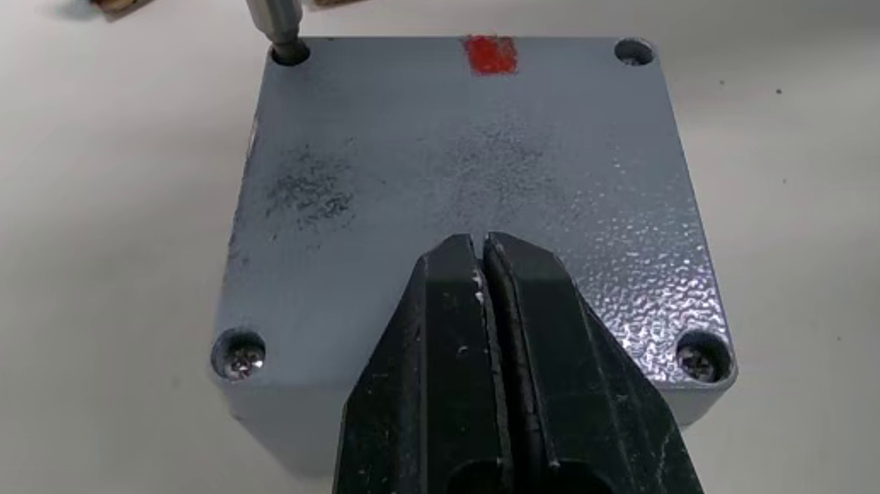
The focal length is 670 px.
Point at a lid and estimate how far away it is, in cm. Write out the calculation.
Pixel: (468, 215)
Edges: (225, 269), (695, 204)
Size in the image = √((695 - 225)² + (269 - 204)²) = 474 px
Physical size ≈ 7.6 cm
Distance from the camera = focal length × physical size / size in the image = 670 × 7.6 / 474 = 10.7 cm
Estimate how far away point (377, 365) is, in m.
0.075
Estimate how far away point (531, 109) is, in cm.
11.9
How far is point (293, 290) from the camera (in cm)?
9.9
